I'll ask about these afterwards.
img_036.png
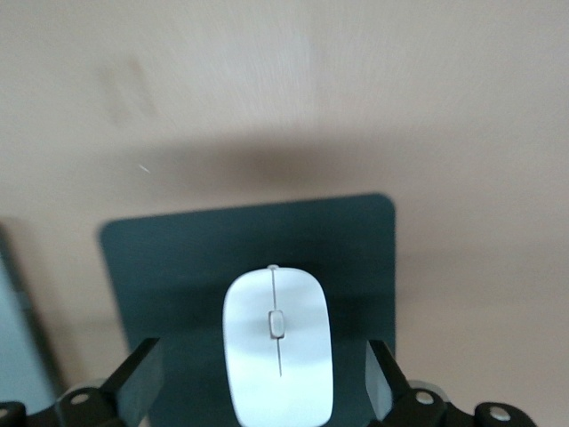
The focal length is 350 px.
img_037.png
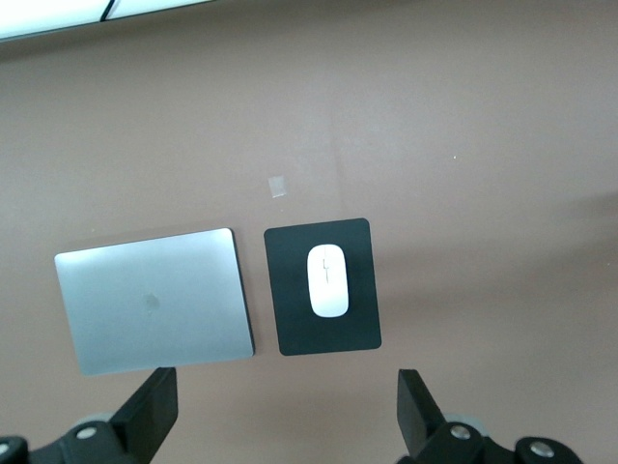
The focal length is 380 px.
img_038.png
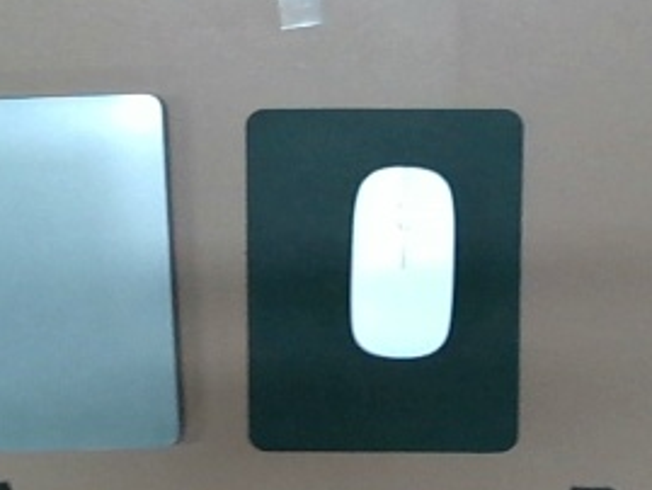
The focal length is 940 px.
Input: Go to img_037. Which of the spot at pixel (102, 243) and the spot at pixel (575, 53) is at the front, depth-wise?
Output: The spot at pixel (575, 53)
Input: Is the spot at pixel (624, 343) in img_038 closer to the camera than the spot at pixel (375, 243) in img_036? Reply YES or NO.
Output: NO
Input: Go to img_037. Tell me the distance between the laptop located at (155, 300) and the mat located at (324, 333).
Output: Approx. 27.8 cm
